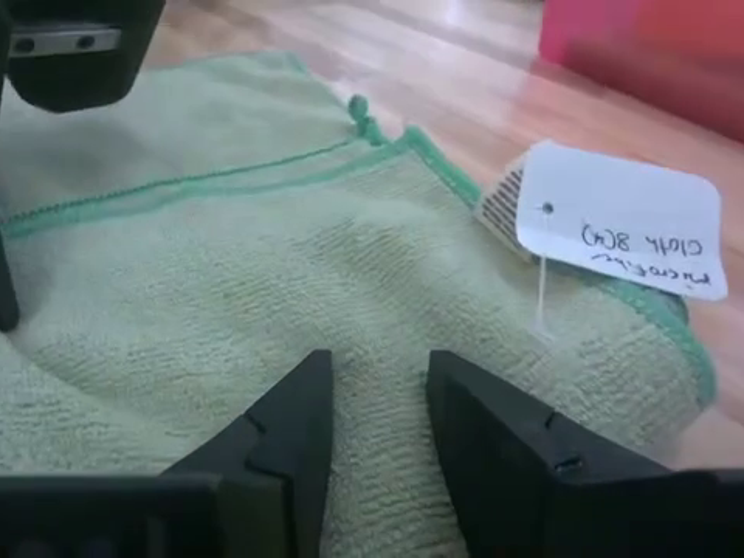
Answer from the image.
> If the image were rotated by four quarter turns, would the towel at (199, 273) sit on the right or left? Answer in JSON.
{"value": "left"}
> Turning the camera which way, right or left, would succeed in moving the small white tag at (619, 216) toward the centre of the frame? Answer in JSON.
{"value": "right"}
